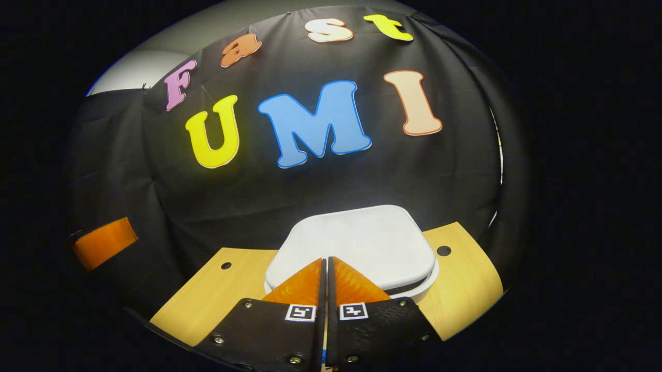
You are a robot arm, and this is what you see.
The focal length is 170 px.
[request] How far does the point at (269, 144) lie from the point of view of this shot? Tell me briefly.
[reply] 20.4 inches or so.
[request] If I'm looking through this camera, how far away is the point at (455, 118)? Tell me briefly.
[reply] Looks like 17.3 inches.
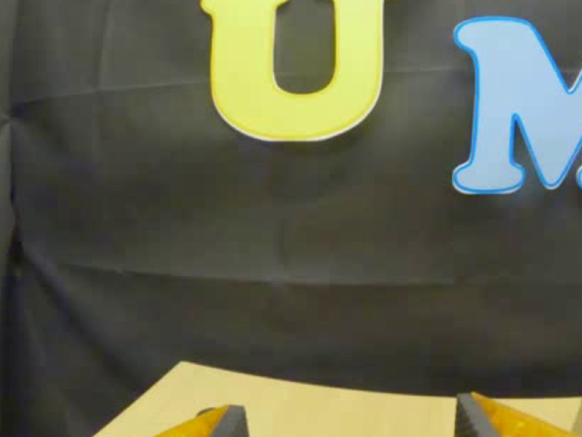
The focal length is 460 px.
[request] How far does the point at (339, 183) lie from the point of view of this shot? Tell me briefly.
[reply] 29.9 inches or so.
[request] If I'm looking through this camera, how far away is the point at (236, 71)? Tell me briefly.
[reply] Looks like 30.4 inches.
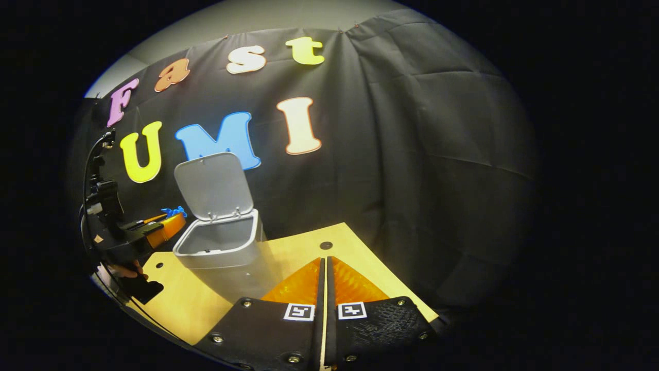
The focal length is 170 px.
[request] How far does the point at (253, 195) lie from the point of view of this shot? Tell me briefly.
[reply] 27.1 inches or so.
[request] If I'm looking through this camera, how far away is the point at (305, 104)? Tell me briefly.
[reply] Looks like 26.1 inches.
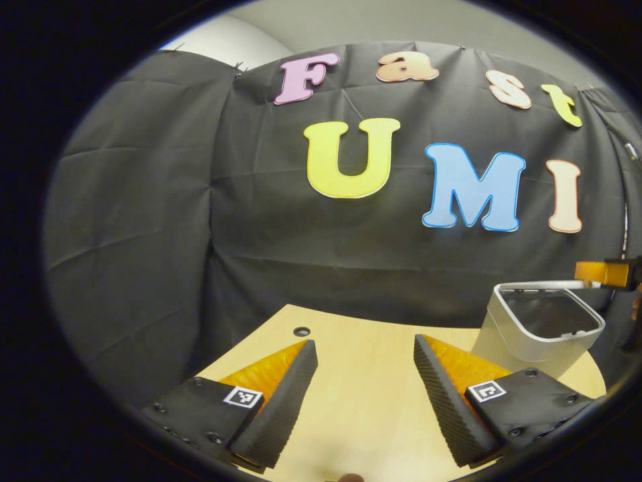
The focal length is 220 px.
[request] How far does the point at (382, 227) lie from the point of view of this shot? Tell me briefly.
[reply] 28.3 inches or so.
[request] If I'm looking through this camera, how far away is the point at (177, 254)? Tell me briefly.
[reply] Looks like 31.1 inches.
